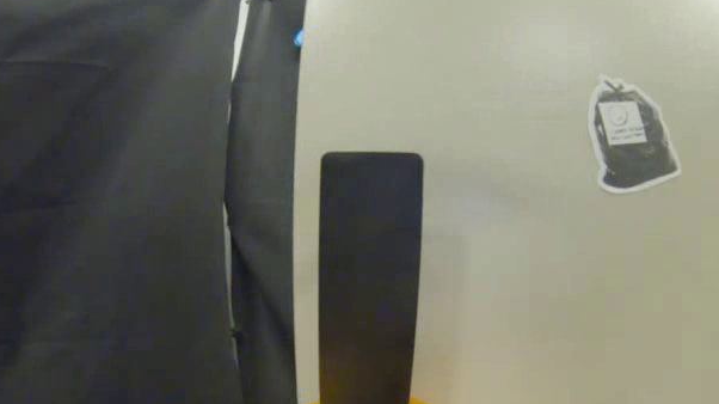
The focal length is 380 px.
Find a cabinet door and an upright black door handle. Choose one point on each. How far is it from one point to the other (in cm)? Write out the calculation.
Cabinet door: pixel (548, 175), depth ≈ 13.2 cm
Upright black door handle: pixel (368, 294), depth ≈ 11.5 cm
Offset in the image plane ≈ 8.5 cm
Depth offset = 13.2 - 11.5 = 1.7 cm
Straight-line distance = sqrt(offset in the image plane^2 + depth offset^2) = sqrt(8.5^2 + 1.7^2) = 8.7 cm
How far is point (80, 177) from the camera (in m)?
0.570
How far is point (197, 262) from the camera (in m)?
0.724
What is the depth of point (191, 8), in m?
0.610
